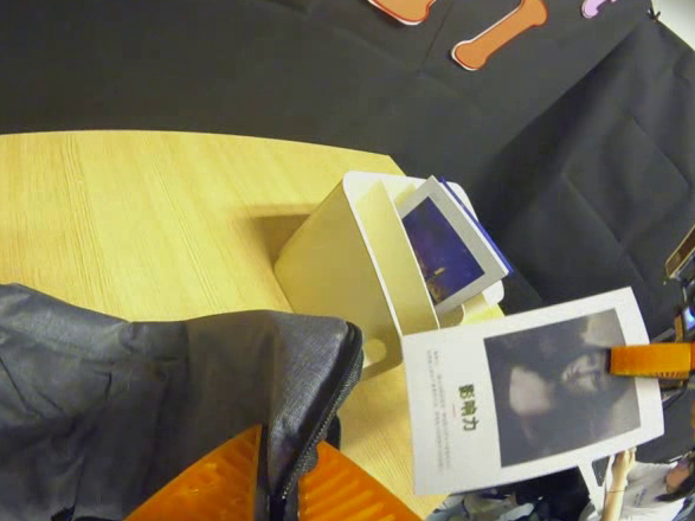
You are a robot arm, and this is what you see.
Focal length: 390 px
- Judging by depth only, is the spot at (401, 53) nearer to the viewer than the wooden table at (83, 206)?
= nope
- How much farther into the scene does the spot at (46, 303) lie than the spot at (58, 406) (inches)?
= 1.7
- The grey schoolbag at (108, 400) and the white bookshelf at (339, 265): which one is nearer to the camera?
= grey schoolbag
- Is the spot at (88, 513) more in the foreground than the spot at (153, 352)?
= yep
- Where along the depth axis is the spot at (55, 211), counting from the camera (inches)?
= 14.6
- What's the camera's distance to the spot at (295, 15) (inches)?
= 17.3
